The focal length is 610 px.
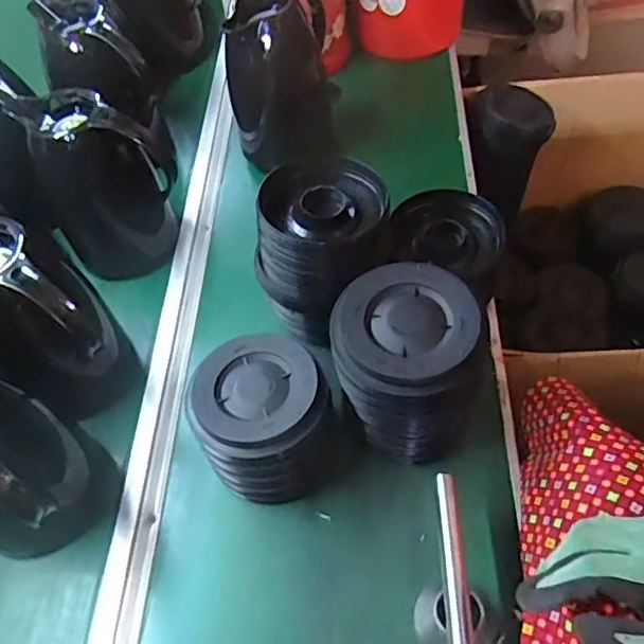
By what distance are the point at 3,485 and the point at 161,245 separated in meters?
0.41

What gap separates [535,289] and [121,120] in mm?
612

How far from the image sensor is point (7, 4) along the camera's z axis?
1.24 meters

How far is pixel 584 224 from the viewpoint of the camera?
3.318 feet

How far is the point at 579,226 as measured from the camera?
100.6 cm

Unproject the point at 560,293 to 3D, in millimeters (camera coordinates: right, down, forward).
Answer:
(357, -42, 906)

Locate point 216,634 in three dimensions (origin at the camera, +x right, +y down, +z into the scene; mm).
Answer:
(-88, 260, 504)

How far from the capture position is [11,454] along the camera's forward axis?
486 mm

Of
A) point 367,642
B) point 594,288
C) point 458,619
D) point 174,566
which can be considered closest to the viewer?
point 458,619

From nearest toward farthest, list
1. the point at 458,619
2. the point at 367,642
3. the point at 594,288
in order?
the point at 458,619
the point at 367,642
the point at 594,288

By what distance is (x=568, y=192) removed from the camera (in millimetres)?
1067

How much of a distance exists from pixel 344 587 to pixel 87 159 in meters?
0.49

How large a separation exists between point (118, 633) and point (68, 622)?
1.97 inches

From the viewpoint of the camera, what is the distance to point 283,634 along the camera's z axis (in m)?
0.50

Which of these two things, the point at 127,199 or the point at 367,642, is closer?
the point at 367,642

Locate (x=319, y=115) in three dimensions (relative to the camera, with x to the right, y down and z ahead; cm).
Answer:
(-0.4, -27.4, 80.6)

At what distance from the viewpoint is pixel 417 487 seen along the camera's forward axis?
21.76 inches

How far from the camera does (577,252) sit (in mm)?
977

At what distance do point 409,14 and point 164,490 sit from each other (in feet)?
2.44

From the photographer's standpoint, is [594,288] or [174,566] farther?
[594,288]

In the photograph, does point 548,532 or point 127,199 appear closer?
point 548,532

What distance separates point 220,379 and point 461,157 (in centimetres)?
50.0

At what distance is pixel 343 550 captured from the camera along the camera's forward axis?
53.6 centimetres
